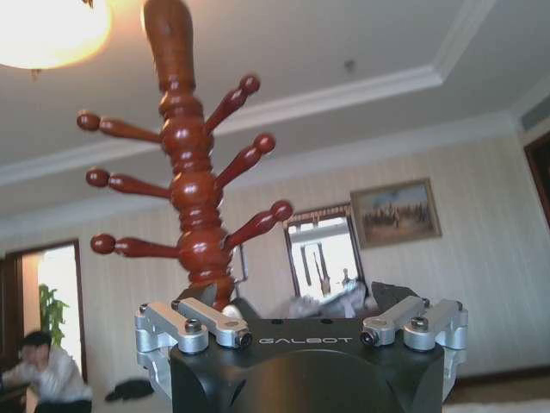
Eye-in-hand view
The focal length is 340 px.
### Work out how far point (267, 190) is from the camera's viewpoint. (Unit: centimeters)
roughly 370 centimeters

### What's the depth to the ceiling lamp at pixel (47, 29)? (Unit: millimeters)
roughly 1137 millimeters

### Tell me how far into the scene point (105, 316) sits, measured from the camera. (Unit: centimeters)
roughly 371 centimeters

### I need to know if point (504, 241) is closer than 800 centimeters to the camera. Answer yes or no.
yes

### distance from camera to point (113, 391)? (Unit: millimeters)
roughly 3366 millimeters

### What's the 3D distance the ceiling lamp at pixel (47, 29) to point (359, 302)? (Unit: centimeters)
roughly 275 centimeters

